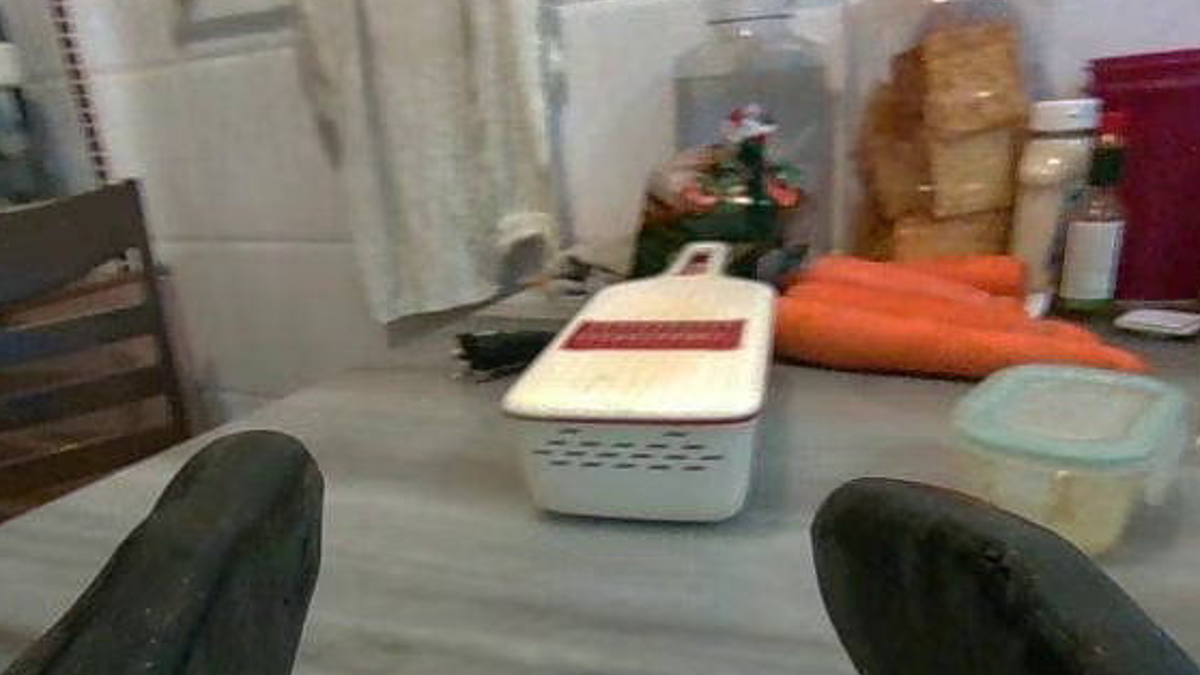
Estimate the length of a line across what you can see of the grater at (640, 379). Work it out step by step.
Real size ≈ 10.1 cm
Edges: (525, 371), (766, 388)
Size in the image = √((766 - 525)² + (388 - 371)²) = 242 px
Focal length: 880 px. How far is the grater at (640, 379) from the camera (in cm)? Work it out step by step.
Distance = focal length · real size / size in the image = 880 · 10.1 / 242 = 36.7 cm
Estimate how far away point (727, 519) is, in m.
0.357
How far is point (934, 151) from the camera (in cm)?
60.7
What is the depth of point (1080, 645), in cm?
6.3
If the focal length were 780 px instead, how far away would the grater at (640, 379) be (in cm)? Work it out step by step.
Distance = focal length · real size / size in the image = 780 · 10.1 / 242 = 32.6 cm
